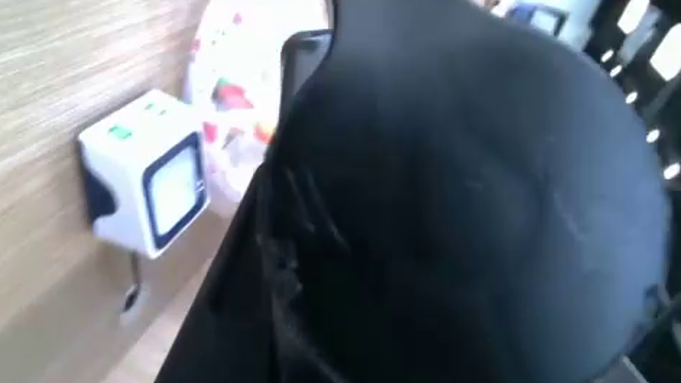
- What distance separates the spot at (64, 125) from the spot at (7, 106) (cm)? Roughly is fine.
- 6 centimetres
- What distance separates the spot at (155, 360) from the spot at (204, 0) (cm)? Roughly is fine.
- 44 centimetres
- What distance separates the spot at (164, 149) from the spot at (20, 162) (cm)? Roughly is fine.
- 10 centimetres
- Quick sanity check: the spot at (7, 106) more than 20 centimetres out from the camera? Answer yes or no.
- yes
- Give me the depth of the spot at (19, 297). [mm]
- 382 millimetres
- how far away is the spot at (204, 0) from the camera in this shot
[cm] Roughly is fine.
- 47 centimetres
